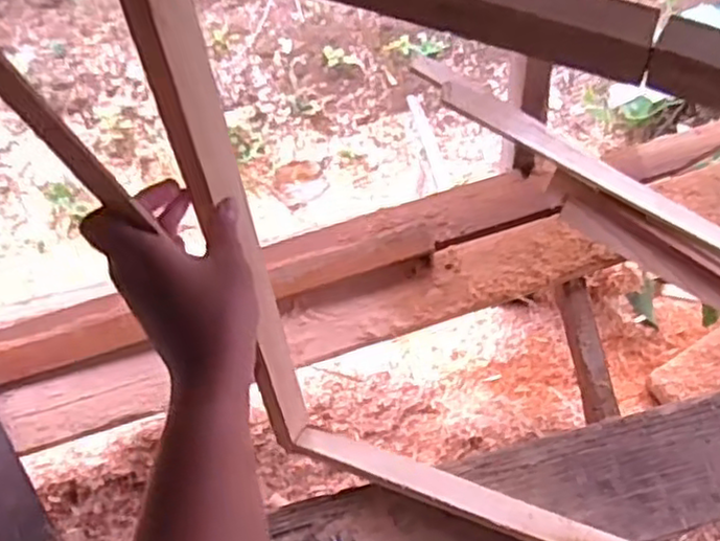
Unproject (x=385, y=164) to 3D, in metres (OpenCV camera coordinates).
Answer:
(0.115, -0.343, 2.614)

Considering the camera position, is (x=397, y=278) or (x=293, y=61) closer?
(x=397, y=278)

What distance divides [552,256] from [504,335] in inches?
19.15

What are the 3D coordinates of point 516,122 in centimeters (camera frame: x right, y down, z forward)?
(19.2, -17.0, 87.5)

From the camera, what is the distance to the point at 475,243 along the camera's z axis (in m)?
1.00

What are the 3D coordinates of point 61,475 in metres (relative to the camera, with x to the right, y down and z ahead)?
(-0.466, 0.342, 1.267)

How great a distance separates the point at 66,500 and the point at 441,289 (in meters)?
0.73

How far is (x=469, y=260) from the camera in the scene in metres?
0.98

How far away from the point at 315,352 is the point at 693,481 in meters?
0.50

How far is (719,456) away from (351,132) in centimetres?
201.7

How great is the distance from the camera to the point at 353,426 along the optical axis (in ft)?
4.39

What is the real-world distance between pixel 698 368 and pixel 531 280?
1.883 feet

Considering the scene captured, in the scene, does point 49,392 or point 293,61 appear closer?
point 49,392

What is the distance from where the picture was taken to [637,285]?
137.5 centimetres

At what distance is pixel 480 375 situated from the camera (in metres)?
1.41

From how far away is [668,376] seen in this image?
1311mm

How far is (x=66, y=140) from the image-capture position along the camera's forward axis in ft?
1.65

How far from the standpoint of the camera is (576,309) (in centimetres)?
94.5

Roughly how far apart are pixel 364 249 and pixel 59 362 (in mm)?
404

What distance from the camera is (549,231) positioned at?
0.99 m
